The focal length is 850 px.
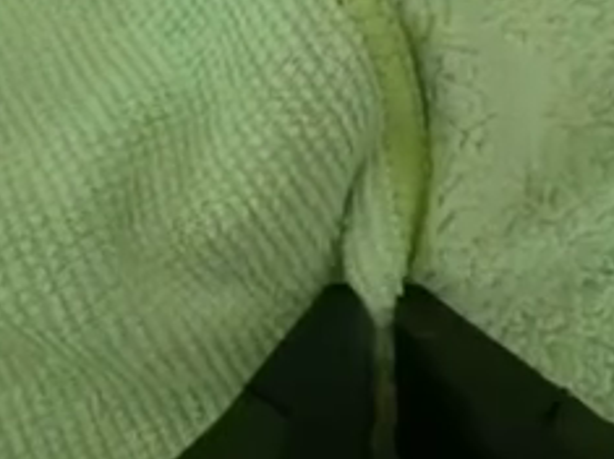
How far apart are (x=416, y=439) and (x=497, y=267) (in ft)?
0.093

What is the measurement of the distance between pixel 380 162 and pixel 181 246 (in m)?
0.028

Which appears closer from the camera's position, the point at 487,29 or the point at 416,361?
the point at 416,361

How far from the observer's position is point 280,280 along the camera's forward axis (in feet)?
0.356

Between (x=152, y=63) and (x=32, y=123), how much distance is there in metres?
0.017

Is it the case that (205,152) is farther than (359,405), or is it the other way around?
(205,152)

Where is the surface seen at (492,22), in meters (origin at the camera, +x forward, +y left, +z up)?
(0.112, -0.025, 0.028)

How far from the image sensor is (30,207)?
106mm

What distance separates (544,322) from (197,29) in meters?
0.058

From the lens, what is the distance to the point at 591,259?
0.355ft

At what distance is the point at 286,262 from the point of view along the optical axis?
0.356 ft

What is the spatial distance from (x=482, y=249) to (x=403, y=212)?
0.43 inches

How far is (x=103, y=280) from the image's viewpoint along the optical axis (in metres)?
0.106

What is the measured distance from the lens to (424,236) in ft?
0.360

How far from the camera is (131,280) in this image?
0.349ft

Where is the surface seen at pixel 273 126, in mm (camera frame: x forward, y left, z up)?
(106, 4, 13)

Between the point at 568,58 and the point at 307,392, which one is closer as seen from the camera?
the point at 307,392

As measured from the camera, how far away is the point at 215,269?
107 millimetres

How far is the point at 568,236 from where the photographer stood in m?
0.109

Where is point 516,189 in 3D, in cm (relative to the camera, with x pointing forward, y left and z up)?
(10.9, -2.7, 0.5)

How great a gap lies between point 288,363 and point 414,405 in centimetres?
1.5
